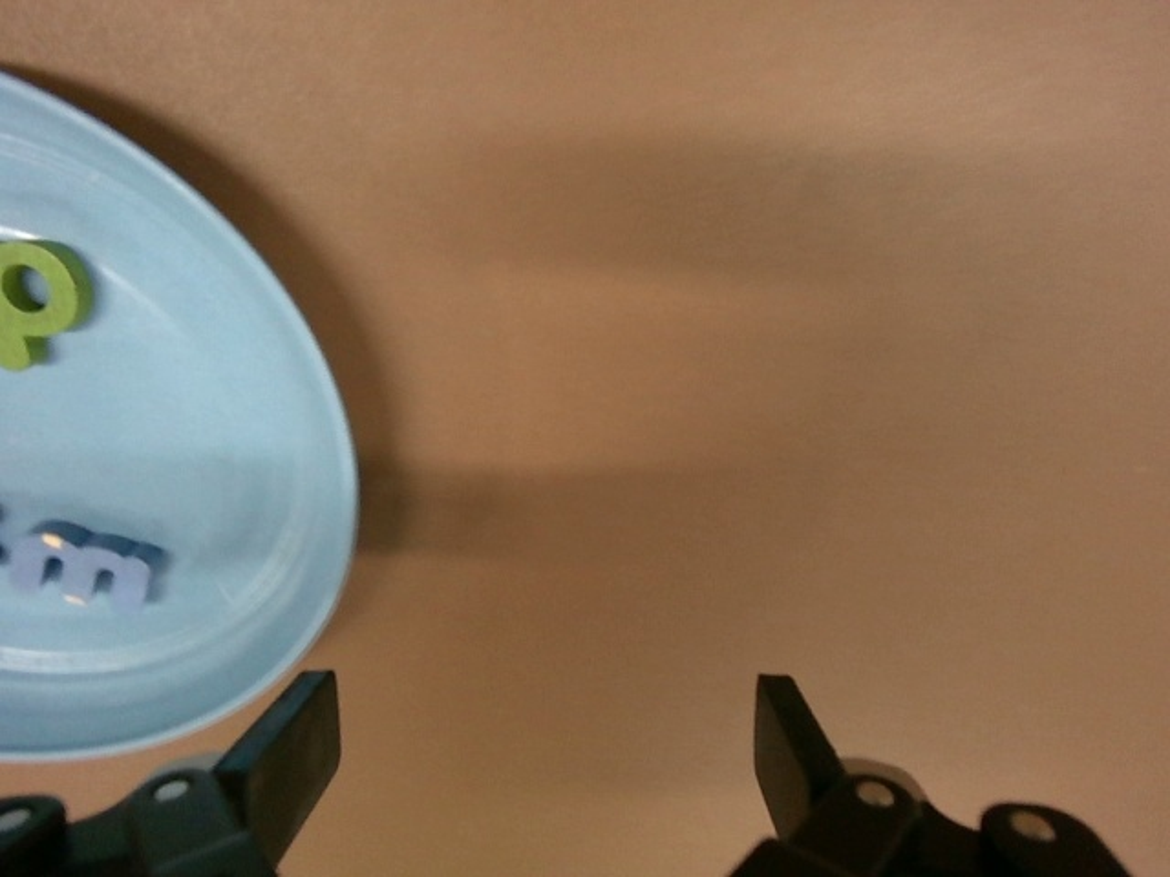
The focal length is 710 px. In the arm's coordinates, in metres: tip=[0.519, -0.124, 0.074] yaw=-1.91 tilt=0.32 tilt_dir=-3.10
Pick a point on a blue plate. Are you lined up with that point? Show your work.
Blue plate: at (176, 424)
Going straight down, the gripper lands at: (530, 541)
Gap right in the picture ≈ -0.101 m
Gap up in the picture ≈ 0.050 m
Picture right, in the arm's axes = (cos(yaw), sin(yaw)) = (cos(-1.91), sin(-1.91)) = (-0.333, -0.943)
Picture up, in the arm's axes = (-sin(yaw), cos(yaw)) = (0.943, -0.333)
Move = gap right × picture right + gap up × picture up = -0.101 × (-0.333, -0.943) + 0.050 × (0.943, -0.333) = (0.081, 0.079) m
Target = tip + move = (0.519, -0.124) + (0.081, 0.079) = (0.600, -0.045) m
Length of the move = √(0.081² + 0.079²) = 0.113 m
Lined up (within 0.02 m)? 0.113 ≥ 0.02, so no
